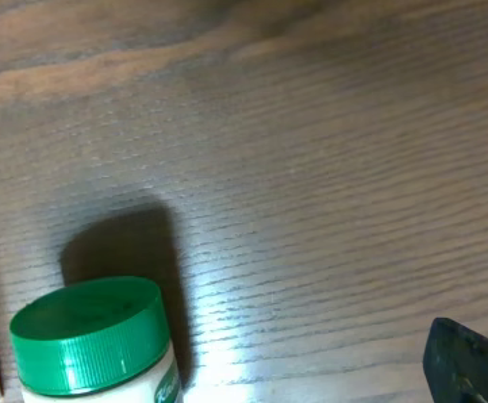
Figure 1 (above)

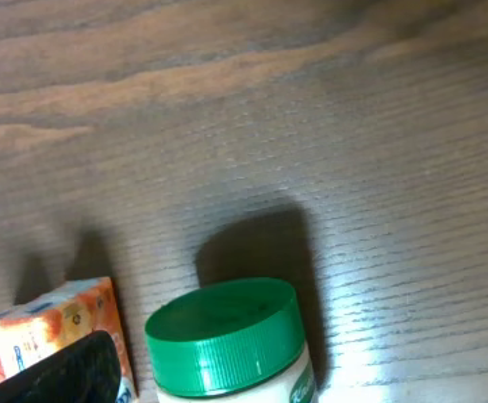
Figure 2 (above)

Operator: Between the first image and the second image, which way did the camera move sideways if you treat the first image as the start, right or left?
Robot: left
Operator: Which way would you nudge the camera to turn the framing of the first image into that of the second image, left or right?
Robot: left
